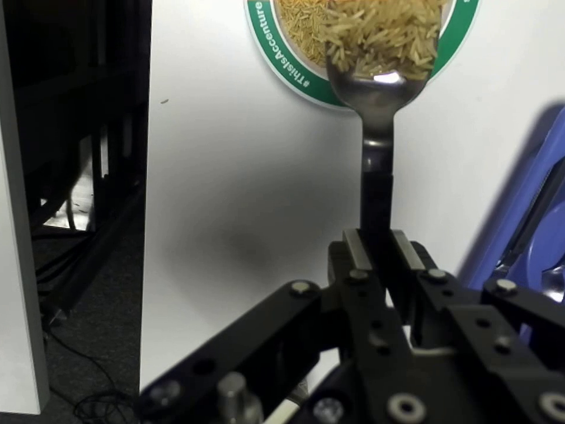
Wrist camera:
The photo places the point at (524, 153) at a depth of 0.371 m.
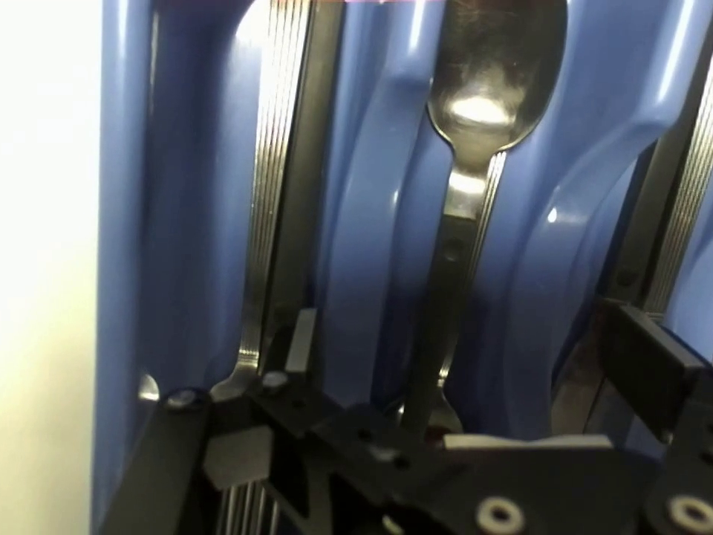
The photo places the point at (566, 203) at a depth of 0.170 m.
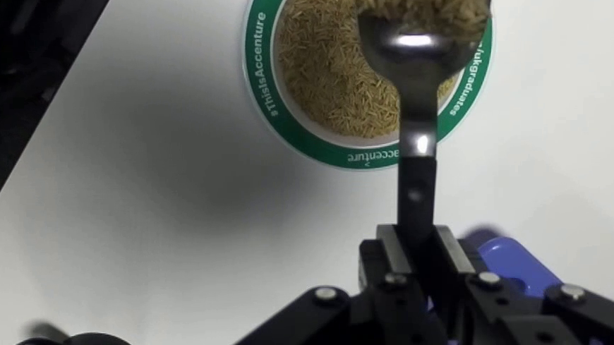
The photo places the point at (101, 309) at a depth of 0.450 m.
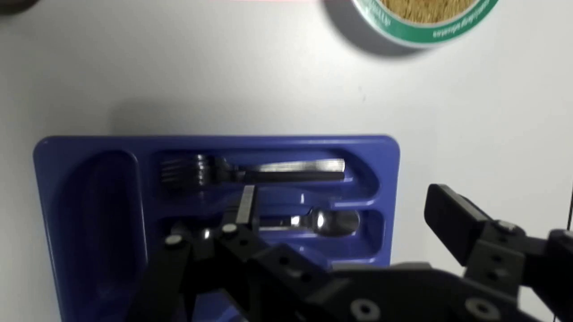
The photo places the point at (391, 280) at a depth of 0.085 m.
